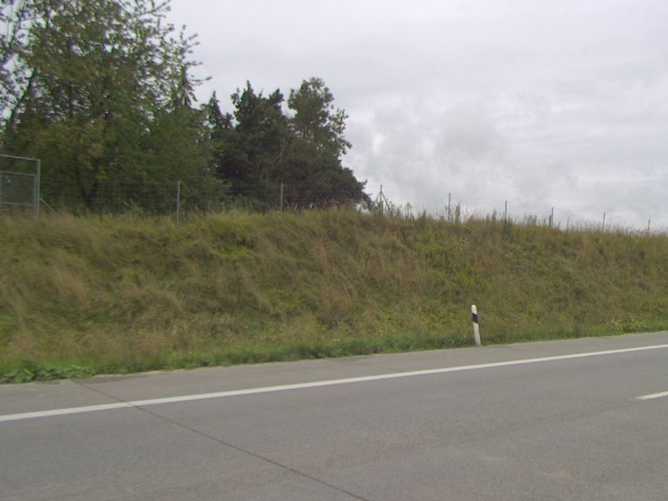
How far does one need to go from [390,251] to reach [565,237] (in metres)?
12.3

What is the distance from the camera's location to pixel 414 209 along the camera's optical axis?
91.6ft

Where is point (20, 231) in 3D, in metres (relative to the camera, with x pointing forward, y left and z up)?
(18.10, 8.09, 0.45)

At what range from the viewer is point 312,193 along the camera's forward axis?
148 ft

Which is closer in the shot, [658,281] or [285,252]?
[285,252]

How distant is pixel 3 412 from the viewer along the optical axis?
8084 mm

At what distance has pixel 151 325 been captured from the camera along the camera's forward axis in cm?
1699

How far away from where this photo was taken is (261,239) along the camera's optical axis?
855 inches

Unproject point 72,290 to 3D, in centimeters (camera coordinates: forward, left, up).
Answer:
(1676, 633, -96)

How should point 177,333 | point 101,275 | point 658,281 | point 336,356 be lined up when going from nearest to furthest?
point 336,356, point 177,333, point 101,275, point 658,281

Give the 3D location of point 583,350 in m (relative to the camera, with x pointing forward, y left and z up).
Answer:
(15.09, -5.94, -2.27)

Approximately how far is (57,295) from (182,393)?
28.4 ft

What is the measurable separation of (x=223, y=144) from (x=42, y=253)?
2560 centimetres

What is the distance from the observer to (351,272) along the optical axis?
22114 millimetres

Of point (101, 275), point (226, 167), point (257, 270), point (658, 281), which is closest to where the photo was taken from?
point (101, 275)

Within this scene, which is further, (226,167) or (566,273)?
(226,167)

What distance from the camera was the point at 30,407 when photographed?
8.34m

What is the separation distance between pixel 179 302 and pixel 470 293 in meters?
11.3

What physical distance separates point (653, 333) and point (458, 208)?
11347 mm

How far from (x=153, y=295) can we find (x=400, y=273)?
8877 millimetres

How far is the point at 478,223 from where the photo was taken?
2932 centimetres

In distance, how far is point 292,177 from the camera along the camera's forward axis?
152 ft

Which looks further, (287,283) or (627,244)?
(627,244)
